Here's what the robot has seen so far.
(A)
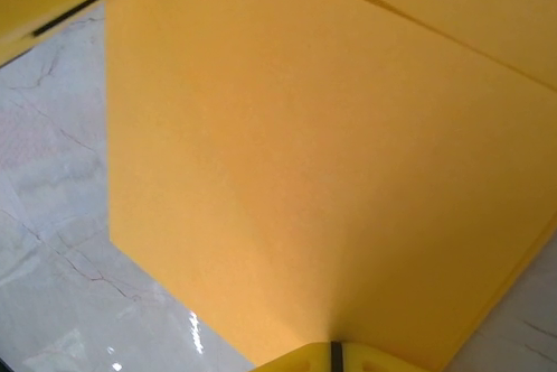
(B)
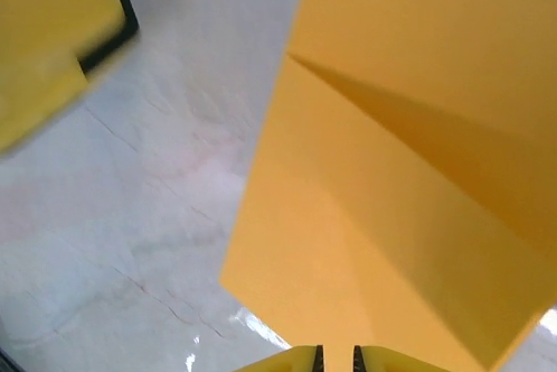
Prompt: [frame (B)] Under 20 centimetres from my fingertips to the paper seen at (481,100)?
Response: yes

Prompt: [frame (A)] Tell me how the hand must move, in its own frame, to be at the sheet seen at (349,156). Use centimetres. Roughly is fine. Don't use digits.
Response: zero centimetres right; five centimetres up; zero centimetres back

